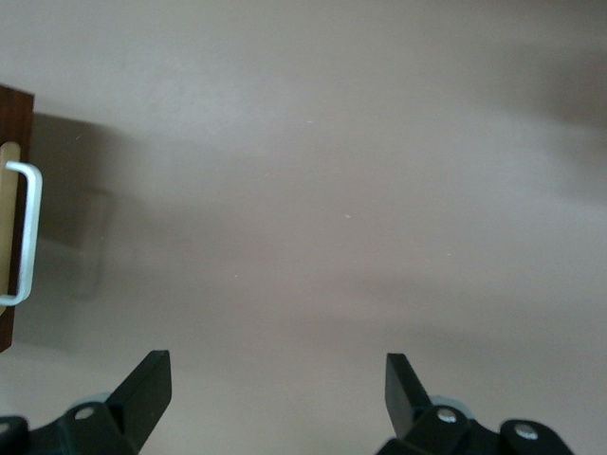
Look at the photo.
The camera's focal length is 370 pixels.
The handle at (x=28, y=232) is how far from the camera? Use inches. Roughly 16.2 inches.
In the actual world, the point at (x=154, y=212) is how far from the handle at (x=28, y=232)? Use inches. Roughly 6.3 inches.
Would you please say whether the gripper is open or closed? Open
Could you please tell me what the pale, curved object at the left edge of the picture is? A handle
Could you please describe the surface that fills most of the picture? A plain, smooth greyish-beige surface
